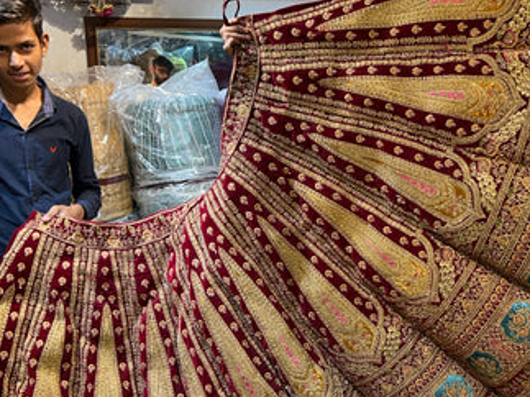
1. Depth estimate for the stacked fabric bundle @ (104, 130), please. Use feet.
10.3
